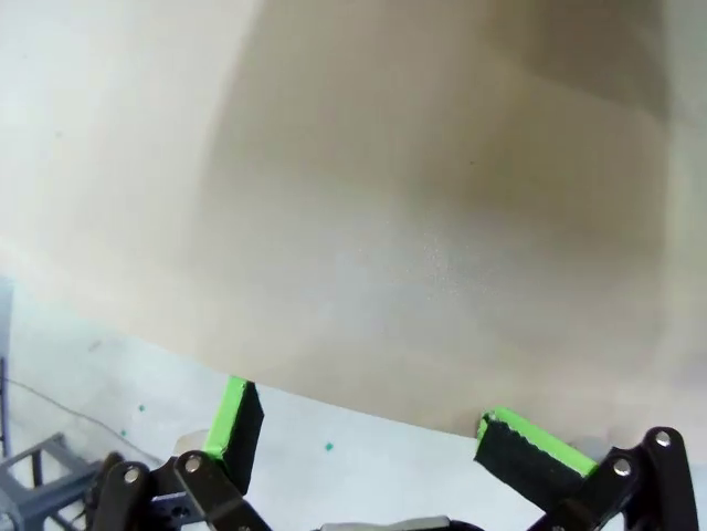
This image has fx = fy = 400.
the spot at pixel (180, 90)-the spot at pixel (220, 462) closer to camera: the spot at pixel (220, 462)
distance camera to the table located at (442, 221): 129 mm
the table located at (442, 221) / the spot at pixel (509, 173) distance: 29 mm
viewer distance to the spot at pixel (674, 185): 119 mm
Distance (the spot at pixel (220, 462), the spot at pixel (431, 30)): 160 mm
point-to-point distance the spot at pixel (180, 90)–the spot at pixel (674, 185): 203 mm
